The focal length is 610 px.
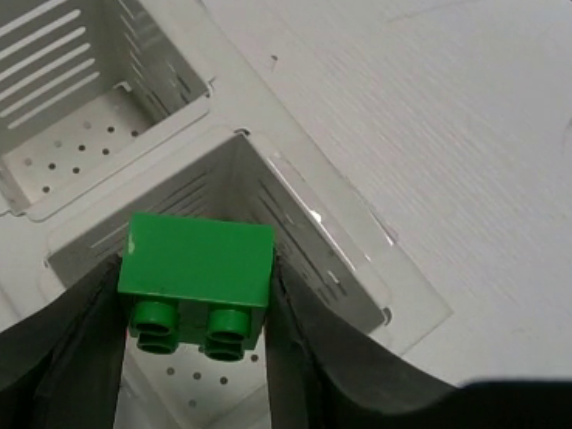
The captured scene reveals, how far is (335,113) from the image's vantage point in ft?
1.138

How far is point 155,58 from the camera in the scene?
9.20 inches

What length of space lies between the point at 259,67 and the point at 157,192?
0.176 m

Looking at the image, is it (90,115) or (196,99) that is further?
(90,115)

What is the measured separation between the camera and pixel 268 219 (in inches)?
8.95

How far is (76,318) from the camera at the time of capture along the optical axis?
0.099 m

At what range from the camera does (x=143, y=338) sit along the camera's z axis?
135 millimetres

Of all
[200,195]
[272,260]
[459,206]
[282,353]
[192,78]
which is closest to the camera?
[282,353]

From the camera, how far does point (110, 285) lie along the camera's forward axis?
120mm

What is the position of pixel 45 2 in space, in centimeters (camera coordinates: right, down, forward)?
(-9.0, -8.0, 21.7)

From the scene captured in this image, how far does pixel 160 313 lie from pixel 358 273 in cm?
8.0

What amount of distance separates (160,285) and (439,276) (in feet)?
0.756

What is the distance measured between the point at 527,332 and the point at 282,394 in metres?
0.258

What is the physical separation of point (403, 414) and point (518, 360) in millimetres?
304

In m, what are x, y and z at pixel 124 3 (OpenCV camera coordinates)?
(-0.061, -0.079, 0.222)

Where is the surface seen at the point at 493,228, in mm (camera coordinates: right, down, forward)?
(111, 7, 340)

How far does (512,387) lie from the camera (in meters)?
0.035

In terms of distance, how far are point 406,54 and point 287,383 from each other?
301 mm

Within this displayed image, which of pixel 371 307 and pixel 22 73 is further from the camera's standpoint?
pixel 22 73

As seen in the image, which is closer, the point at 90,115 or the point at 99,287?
the point at 99,287

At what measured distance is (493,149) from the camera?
0.353 metres

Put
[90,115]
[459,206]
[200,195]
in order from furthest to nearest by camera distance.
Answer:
[459,206]
[90,115]
[200,195]

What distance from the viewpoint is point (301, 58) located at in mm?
354
